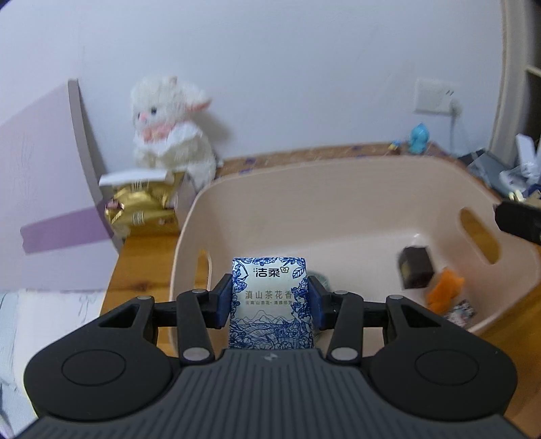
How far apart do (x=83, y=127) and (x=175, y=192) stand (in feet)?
1.060

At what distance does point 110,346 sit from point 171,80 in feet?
1.453

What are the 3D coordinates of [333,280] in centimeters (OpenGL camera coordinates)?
(7.2, -7.1, -28.1)

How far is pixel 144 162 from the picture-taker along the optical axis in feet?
1.325

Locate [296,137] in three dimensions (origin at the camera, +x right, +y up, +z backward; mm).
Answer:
(57, 187, -556)

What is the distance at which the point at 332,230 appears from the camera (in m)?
0.312

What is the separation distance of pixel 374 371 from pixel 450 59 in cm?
75.2

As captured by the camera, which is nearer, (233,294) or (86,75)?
(233,294)

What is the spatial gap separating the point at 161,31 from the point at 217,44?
122mm

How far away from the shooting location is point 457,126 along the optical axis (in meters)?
0.567

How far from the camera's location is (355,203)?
29.1 centimetres

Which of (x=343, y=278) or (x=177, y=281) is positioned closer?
(x=177, y=281)

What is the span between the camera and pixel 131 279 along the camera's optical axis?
1.022ft

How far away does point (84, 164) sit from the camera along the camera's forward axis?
42.8 cm

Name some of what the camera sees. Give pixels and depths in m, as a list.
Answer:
- beige plastic bin [324,189]: 0.276 m

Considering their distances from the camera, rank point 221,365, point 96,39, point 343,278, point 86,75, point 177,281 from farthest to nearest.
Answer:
point 86,75, point 96,39, point 343,278, point 177,281, point 221,365

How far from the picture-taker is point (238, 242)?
299mm

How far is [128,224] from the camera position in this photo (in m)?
0.360
